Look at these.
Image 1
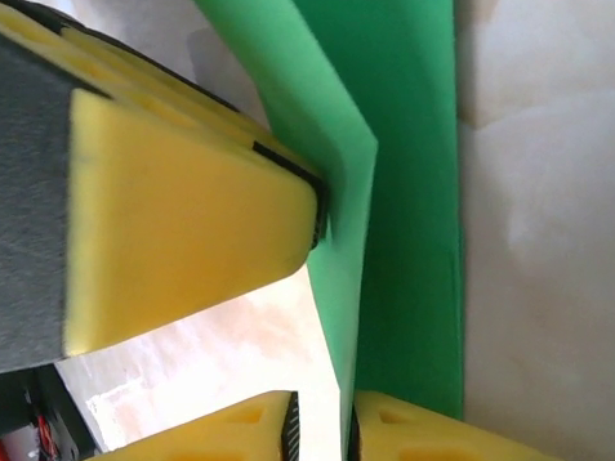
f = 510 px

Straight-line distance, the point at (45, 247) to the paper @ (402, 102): 6 cm.
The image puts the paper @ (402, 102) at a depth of 8 cm.
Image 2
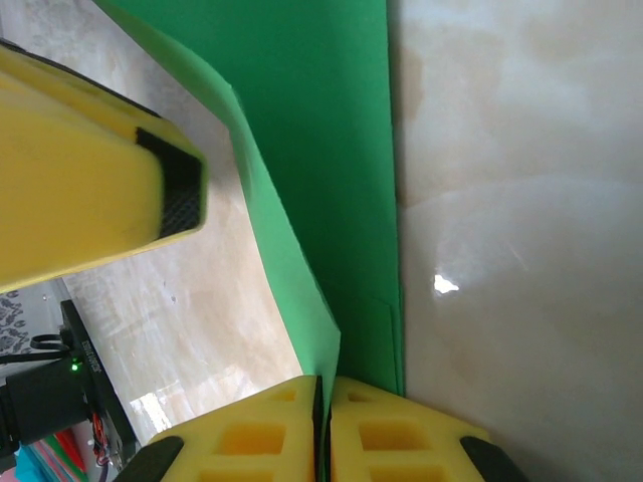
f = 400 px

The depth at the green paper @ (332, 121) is 8 cm.
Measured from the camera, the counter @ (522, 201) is 6 cm away.
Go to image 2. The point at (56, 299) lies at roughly 49 cm from the camera.
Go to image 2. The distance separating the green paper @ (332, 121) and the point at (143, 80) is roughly 11 cm.
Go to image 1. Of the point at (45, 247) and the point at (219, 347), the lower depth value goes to the point at (45, 247).
